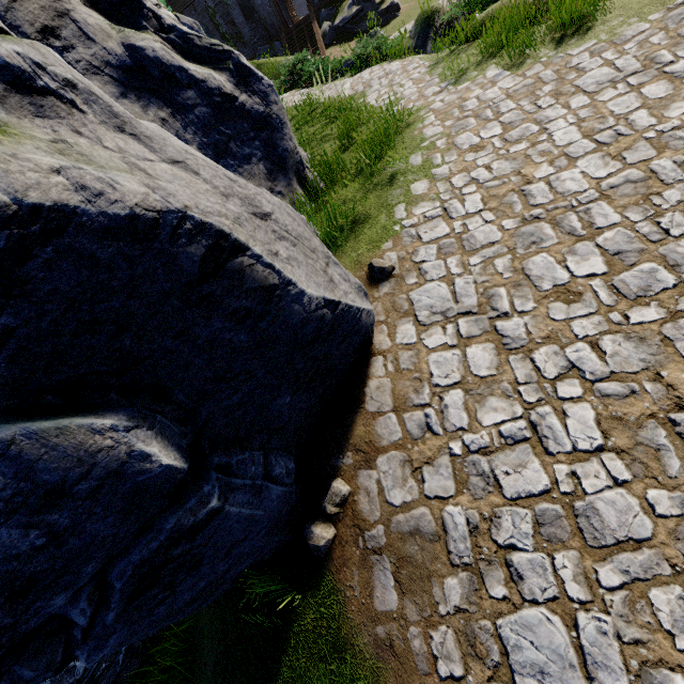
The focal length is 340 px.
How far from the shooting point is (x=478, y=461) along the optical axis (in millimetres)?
2781

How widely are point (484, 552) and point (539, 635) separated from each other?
52 cm

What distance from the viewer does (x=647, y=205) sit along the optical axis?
10.6ft

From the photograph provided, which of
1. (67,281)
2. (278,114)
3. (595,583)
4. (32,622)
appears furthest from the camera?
(278,114)

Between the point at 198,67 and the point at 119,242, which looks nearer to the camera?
the point at 119,242

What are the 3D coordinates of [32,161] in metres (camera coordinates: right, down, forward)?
(-1.23, -0.72, 1.36)

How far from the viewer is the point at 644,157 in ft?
11.6

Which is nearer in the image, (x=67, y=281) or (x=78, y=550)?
(x=67, y=281)

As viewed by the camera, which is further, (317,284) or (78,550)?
(317,284)

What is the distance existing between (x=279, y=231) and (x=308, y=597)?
9.86 feet

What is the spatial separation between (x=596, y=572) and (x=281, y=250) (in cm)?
293

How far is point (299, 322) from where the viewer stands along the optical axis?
2.34 metres

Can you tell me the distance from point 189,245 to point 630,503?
3188 millimetres

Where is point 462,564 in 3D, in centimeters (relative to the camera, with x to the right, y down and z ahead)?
(90, 166, 255)

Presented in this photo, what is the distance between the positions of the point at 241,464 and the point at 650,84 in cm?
604

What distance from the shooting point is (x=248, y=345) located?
2.13 m

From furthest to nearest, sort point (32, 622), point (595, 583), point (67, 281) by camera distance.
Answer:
point (595, 583) > point (32, 622) > point (67, 281)

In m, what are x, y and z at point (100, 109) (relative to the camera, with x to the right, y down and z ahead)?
(-1.16, -1.12, 1.65)

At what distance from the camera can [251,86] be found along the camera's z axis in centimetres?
456

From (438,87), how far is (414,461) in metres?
7.29

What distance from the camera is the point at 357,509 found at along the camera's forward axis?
9.80 ft

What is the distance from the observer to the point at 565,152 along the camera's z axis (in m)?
4.03

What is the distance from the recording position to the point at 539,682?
7.02 ft
